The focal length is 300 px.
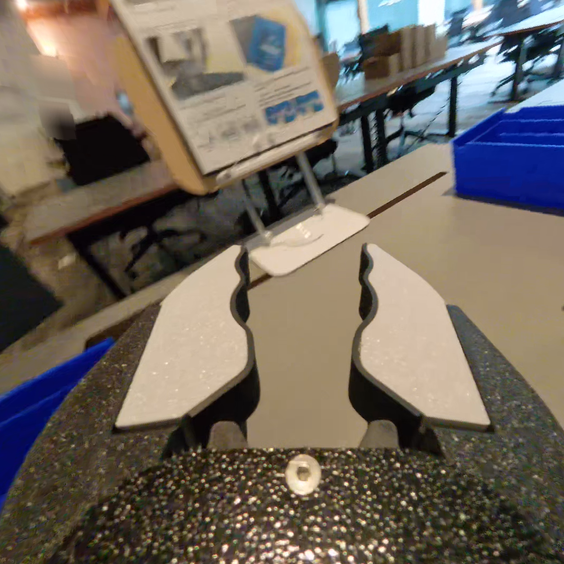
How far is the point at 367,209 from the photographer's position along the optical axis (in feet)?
1.986

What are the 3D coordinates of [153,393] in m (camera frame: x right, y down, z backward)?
(-0.028, 0.025, -0.070)

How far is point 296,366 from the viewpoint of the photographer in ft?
1.175

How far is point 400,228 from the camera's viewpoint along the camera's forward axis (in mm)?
522

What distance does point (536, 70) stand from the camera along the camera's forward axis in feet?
11.538

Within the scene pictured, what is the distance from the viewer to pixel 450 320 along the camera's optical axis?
84mm

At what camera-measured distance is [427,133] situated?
3.073 meters

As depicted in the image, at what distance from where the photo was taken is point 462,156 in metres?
0.506

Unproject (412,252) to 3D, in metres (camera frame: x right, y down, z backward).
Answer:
(0.211, -0.047, -0.459)

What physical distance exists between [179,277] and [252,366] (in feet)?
1.843

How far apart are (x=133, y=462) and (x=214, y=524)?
0.070 feet

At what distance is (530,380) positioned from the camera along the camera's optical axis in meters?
0.266

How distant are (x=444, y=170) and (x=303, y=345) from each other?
0.562m

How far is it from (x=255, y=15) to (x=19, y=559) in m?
0.639

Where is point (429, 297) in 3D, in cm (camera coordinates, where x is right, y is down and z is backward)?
(4.9, 0.5, -9.4)

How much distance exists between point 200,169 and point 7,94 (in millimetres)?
6680

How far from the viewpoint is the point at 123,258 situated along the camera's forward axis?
2.719 meters
